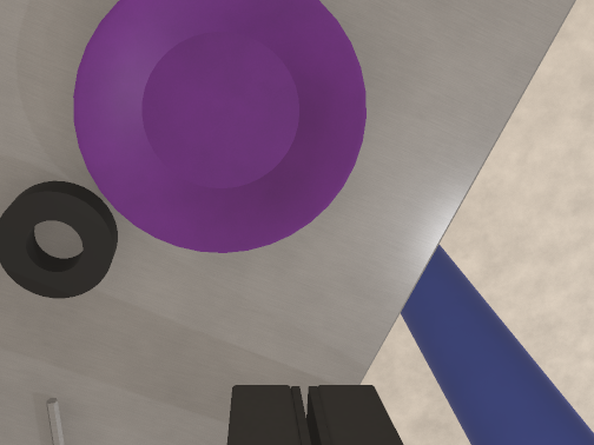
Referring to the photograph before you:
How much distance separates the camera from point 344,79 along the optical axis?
0.344 m

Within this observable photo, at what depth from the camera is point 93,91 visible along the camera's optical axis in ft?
1.083

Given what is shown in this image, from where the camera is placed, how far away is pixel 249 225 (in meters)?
0.370

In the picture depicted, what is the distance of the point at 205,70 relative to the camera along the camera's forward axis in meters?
0.346

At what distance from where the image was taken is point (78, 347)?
1.319ft

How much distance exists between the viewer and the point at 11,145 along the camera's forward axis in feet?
1.151

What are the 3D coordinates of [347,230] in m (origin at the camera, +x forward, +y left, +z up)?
(0.394, -0.030, -0.005)

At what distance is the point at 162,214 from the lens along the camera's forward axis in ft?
1.184

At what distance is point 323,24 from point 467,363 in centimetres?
39.1

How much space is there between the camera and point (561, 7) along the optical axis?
36.1 cm

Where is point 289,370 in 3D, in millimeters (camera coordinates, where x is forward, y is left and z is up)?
(426, 6, -98)
